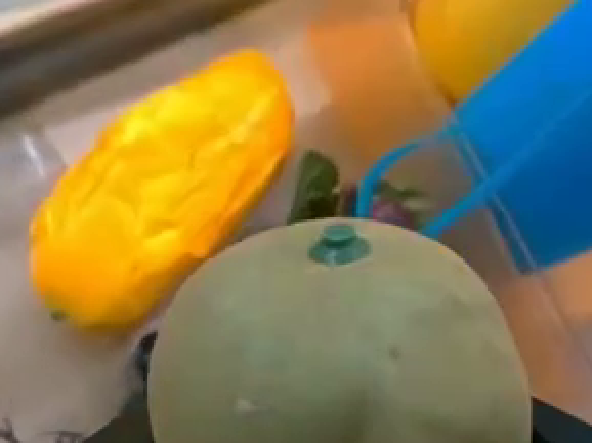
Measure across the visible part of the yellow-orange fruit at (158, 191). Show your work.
Physical size ≈ 10.7 cm
Edge pixels: (45, 305), (278, 72)
Size in pixels = √((278 − 45)² + (305 − 72)²) = 330 px
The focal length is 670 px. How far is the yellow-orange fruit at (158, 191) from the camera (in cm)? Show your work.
Distance = focal length × physical size / size in pixels = 670 × 10.7 / 330 = 21.7 cm
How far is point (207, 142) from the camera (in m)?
0.206
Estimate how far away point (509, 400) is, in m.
0.077
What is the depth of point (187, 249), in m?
0.202
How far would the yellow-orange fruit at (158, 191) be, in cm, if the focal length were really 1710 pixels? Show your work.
Distance = focal length × physical size / size in pixels = 1710 × 10.7 / 330 = 55.4 cm
